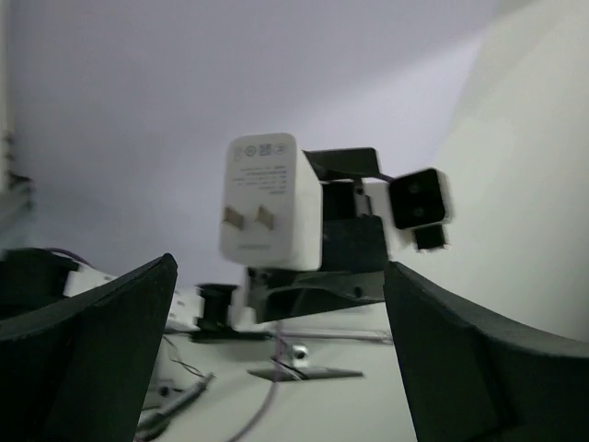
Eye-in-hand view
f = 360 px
**Question:** Can you tell if the point at <500, 375> is more than 11 centimetres away from the camera? Return a boolean.
**Answer:** False

**Question:** is the point at <332, 121> further away than 100 centimetres from cam
Return a boolean.
**Answer:** False

**Question:** Relative to the point at <280, 237>, how far back does the point at <284, 401> sit? Say it as you would aloud.
**Answer:** Ninety-seven centimetres.

**Question:** Find the depth of the point at <582, 188>. Say it as you would aloud.
**Answer:** Ninety-six centimetres.

**Question:** How far into the scene is the point at <20, 307>, counting from the camera? Say it as you would aloud.
**Answer:** Forty-three centimetres.

**Question:** I need the actual distance from the point at <332, 121> to the point at <20, 307>, not the on-screen one. Say it as you would aloud.
**Answer:** Sixty-one centimetres.

**Question:** Tell me the distance between the point at <271, 175> and the point at <280, 237>. Say it as you would aloud.
**Answer:** Three centimetres.

**Question:** How far away from the viewer does the point at <271, 175> sit? Say it as you would aloud.
**Answer:** Fifteen centimetres.

